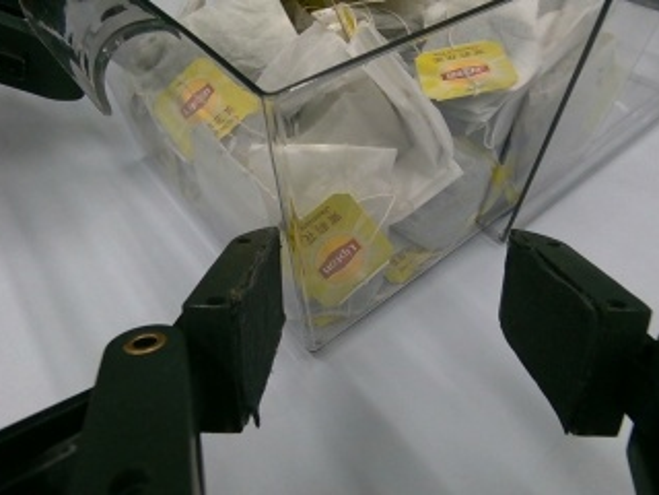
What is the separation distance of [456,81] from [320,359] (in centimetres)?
9.8

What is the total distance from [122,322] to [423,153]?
121mm

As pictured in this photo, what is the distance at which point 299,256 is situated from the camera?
0.099m

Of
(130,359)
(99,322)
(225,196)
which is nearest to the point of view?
(130,359)

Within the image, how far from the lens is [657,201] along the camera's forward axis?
0.203 metres

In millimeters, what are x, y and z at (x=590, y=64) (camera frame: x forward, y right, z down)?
(131, 79, -56)

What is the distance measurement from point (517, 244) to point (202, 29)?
12.8 cm

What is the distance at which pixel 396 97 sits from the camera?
0.092m

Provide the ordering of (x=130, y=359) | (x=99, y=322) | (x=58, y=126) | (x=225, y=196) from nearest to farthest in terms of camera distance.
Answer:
1. (x=130, y=359)
2. (x=225, y=196)
3. (x=99, y=322)
4. (x=58, y=126)

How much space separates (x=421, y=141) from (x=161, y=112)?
9.8 cm

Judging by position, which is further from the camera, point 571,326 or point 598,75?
point 598,75

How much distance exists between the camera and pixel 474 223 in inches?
6.94

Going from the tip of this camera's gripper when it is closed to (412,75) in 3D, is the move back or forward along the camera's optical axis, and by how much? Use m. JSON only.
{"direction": "back", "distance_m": 0.021}

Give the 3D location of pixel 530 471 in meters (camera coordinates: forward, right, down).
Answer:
(0.128, 0.059, 0.066)

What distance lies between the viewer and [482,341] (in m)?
0.156

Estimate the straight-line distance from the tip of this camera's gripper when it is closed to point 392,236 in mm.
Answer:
23

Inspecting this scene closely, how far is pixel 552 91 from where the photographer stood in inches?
5.29

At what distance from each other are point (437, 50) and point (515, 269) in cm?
4.8

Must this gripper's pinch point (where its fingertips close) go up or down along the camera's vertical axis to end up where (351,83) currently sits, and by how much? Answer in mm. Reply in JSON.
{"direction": "up", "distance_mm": 37}

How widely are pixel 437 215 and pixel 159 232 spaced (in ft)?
0.380

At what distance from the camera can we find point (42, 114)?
0.812 feet

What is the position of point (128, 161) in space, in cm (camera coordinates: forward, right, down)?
(22.2, -9.7, -4.1)

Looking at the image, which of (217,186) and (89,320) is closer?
(217,186)

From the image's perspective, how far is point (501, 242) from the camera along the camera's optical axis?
0.603 ft

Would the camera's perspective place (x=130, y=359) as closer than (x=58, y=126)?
Yes

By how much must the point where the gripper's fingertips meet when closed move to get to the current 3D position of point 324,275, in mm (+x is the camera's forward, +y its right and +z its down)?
(4, -17, 1)

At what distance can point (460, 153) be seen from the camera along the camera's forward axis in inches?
4.89
